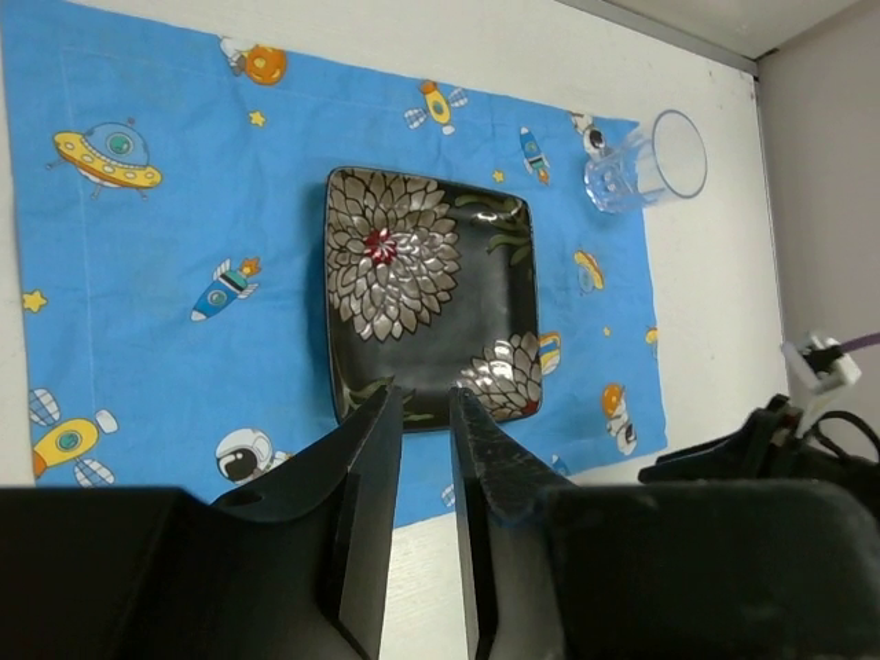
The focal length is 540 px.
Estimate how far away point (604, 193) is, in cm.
53.9
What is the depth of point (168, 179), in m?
0.338
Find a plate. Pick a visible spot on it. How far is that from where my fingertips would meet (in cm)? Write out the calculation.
Where the fingertips would meet: pixel (422, 396), depth ≈ 14.9 cm
Plate: pixel (429, 257), depth ≈ 43.1 cm
Ahead = object depth - fingertip depth = 43.1 - 14.9 = 28.2 cm
Right of the fingertips ≈ -0.5 cm
Down from the fingertips ≈ -8.0 cm
Distance = sqrt(ahead^2 + right^2 + down^2) = sqrt(28.2^2 + (-0.5)^2 + (-8.0)^2) = 29.3 cm
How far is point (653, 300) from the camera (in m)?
0.595
